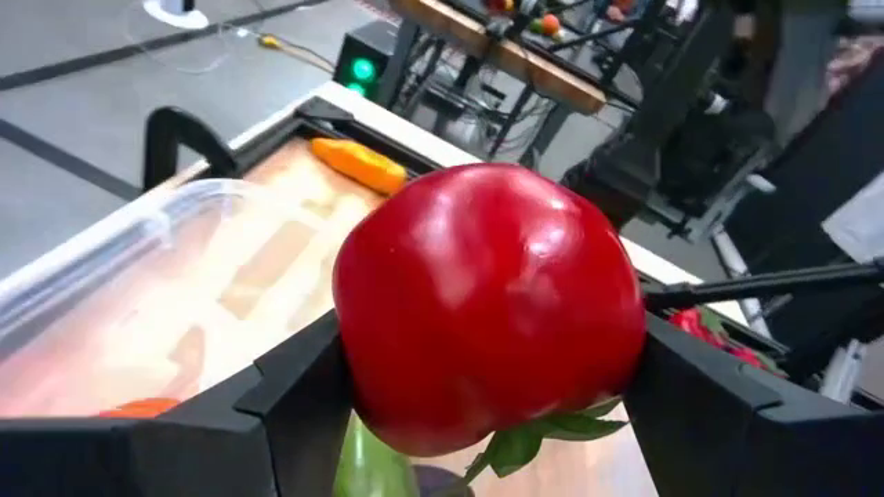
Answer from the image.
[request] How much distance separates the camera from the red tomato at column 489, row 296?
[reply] 0.076 m
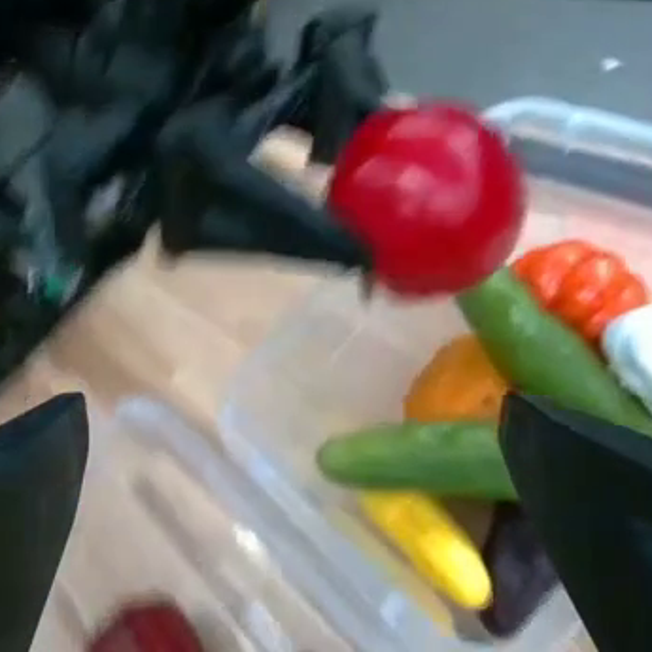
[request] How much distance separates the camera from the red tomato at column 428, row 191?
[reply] 0.186 m
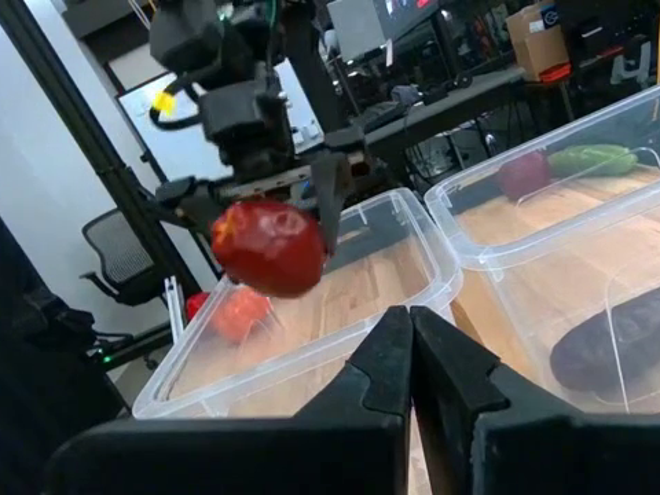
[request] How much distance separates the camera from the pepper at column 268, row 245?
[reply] 0.324 m
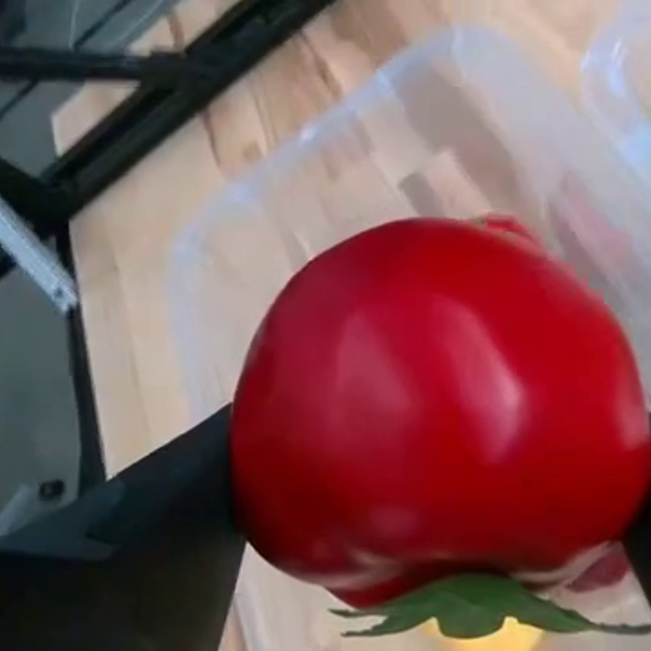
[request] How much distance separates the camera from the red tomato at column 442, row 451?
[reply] 0.069 m
